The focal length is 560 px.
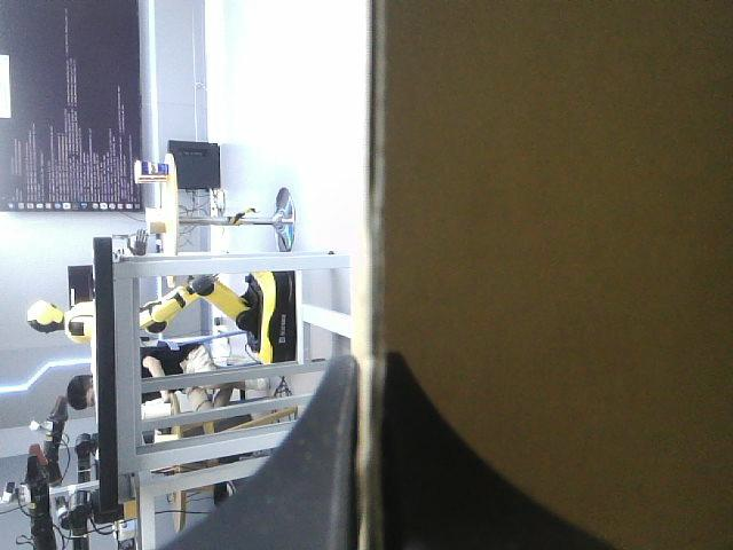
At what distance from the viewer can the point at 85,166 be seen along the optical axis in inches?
207.42

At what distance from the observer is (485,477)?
73 mm

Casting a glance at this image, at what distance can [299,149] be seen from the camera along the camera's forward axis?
364.9 cm

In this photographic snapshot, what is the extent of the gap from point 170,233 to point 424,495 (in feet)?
11.925

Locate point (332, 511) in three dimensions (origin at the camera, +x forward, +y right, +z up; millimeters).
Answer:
(66, -3, -31)

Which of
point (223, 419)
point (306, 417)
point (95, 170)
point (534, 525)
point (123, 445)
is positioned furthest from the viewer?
point (95, 170)

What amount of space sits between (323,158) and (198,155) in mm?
2673

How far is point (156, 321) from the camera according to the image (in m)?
3.443

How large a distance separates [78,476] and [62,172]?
3.734m

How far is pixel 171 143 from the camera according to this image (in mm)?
5443

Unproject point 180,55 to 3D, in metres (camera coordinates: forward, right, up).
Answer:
(5.633, -1.792, 1.889)

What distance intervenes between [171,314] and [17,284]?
7.579 feet

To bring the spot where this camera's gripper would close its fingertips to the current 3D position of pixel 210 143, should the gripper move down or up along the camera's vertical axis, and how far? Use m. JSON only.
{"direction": "up", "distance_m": 1.046}

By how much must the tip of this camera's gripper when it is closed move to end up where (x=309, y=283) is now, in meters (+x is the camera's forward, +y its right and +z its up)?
(3.141, -0.303, -0.182)

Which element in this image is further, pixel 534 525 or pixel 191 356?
pixel 191 356

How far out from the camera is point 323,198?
3.265 meters

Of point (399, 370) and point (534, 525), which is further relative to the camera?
point (399, 370)

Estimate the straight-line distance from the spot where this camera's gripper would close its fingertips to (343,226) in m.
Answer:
2.888

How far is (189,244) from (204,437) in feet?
10.684

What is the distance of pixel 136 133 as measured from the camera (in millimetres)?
5449

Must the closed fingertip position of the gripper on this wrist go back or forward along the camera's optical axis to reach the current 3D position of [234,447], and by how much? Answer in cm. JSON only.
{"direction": "forward", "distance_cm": 180.9}

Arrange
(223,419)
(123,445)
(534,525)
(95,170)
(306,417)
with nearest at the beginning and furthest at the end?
(534,525)
(306,417)
(123,445)
(223,419)
(95,170)

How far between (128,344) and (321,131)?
6.361 feet

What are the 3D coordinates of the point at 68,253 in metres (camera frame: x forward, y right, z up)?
(5.163, -2.653, -0.064)

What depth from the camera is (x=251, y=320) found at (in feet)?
12.166

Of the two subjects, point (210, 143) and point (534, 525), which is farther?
point (210, 143)

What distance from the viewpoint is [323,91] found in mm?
3306
